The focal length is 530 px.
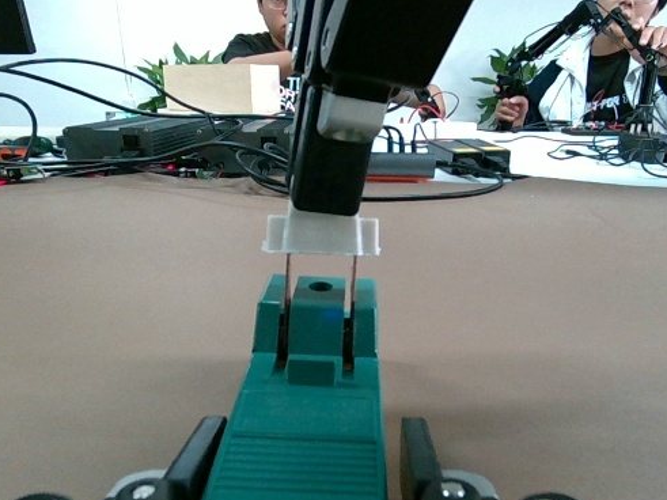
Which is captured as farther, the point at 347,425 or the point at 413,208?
the point at 413,208

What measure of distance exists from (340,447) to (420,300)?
172mm

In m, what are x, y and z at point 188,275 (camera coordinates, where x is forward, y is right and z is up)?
(0.344, -0.093, -0.016)

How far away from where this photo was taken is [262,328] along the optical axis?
179mm

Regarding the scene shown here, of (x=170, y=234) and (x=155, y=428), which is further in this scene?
(x=170, y=234)

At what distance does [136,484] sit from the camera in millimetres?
117

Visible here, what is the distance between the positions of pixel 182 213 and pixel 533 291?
1.038 ft

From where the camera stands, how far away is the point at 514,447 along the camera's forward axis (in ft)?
0.587

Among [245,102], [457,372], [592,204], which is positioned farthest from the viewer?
[245,102]

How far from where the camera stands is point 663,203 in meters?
0.513

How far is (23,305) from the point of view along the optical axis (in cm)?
30.0

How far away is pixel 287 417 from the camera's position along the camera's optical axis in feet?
0.481

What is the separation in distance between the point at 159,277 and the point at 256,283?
0.064 meters

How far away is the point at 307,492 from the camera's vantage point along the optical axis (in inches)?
4.76

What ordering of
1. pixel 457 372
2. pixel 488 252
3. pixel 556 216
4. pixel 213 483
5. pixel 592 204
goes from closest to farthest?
pixel 213 483 < pixel 457 372 < pixel 488 252 < pixel 556 216 < pixel 592 204

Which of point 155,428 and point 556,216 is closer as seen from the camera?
point 155,428

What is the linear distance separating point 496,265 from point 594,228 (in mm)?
138

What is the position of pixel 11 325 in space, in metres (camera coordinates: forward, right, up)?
(0.276, -0.166, -0.039)

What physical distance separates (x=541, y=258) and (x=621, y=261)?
55mm

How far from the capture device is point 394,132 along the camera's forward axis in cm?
70.9

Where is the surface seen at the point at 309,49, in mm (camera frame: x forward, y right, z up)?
(174, -8, 65)

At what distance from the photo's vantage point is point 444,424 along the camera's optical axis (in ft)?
0.631

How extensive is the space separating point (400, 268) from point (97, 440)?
0.214 metres
